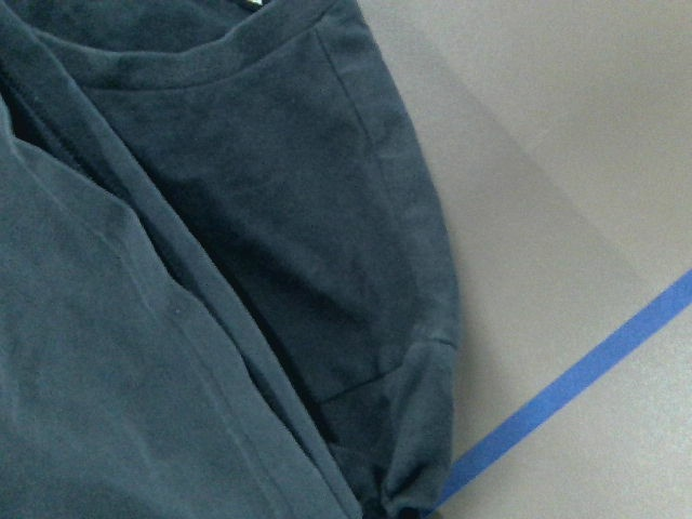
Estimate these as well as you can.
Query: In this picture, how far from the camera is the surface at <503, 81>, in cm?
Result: 18.9 cm
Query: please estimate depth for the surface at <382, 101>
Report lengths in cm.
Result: 19.1 cm
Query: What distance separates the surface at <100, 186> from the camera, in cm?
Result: 19.7 cm
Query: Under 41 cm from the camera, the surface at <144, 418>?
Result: yes
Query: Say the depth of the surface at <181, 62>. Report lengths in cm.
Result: 19.7 cm
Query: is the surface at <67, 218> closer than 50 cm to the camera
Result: yes
